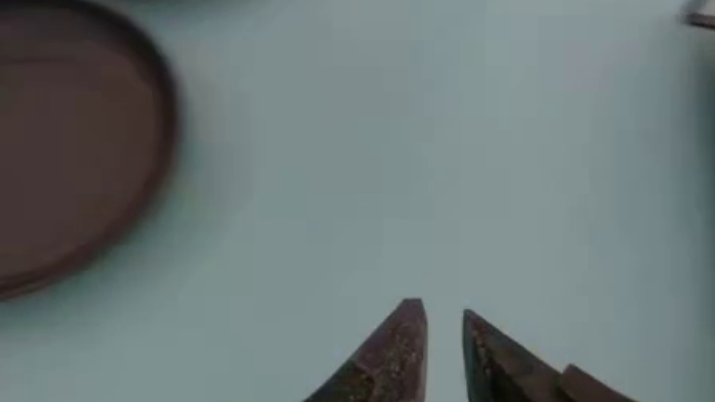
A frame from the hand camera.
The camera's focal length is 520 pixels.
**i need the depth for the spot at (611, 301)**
10.8 in

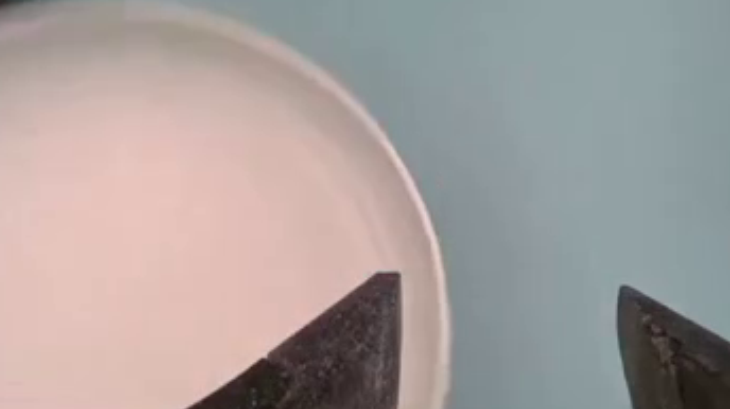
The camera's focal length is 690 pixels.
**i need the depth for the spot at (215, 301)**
8.5 in

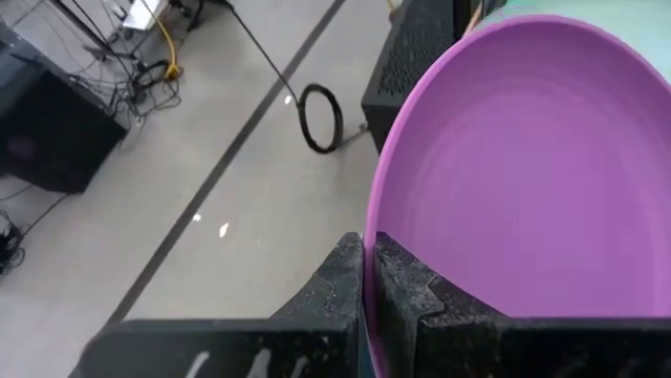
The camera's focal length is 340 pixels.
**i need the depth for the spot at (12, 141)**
72.6 in

